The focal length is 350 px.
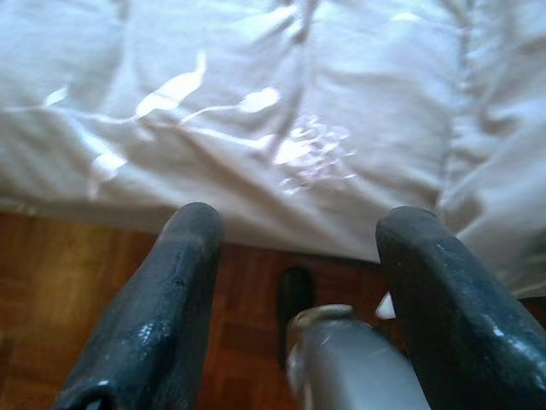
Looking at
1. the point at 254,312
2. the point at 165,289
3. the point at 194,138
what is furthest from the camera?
the point at 254,312

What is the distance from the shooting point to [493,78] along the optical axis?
243 mm

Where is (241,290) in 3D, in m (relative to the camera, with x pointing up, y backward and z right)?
(-0.174, -0.716, -0.075)

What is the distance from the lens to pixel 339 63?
249 millimetres

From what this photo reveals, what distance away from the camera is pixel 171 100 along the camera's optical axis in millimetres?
238

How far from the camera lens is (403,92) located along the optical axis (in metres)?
0.24

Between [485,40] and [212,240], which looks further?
[485,40]

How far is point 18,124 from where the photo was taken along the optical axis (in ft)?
0.78

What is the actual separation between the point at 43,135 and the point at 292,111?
178mm

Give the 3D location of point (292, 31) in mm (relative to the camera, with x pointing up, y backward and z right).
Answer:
(128, -246, 10)

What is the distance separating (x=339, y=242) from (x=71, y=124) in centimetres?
21.3

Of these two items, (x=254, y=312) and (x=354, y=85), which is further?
(x=254, y=312)

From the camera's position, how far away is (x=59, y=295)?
74.5 centimetres

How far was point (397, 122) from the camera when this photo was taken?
24.4cm

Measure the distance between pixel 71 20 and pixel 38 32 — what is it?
23mm

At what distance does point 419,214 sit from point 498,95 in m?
0.21

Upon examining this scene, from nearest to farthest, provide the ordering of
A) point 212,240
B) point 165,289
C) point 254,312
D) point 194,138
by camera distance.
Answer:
point 165,289
point 212,240
point 194,138
point 254,312

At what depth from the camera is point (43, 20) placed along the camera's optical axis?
9.26 inches

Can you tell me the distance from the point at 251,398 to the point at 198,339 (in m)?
0.74

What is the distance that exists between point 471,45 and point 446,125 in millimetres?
63

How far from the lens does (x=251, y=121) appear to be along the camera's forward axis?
24.1 centimetres

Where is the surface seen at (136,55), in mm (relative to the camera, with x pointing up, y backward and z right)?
(108, -241, -101)

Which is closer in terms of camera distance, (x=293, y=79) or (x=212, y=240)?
(x=212, y=240)
